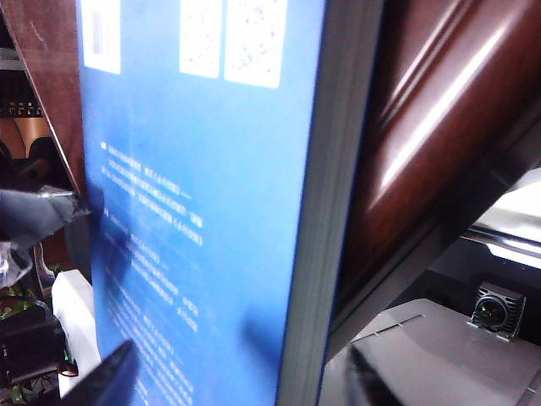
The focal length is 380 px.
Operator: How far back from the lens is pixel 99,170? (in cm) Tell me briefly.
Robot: In this image, the depth of pixel 99,170 is roughly 19.7cm.
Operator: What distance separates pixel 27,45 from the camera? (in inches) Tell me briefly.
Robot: Along the camera's viewing axis, pixel 27,45 is 13.5in out.
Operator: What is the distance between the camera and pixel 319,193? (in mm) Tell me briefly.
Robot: Pixel 319,193 is at a depth of 93mm.
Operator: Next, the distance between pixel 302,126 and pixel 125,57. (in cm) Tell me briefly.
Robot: Taking depth into account, pixel 302,126 and pixel 125,57 are 10.0cm apart.
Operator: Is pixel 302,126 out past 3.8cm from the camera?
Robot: Yes.
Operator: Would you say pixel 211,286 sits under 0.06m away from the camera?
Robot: No.
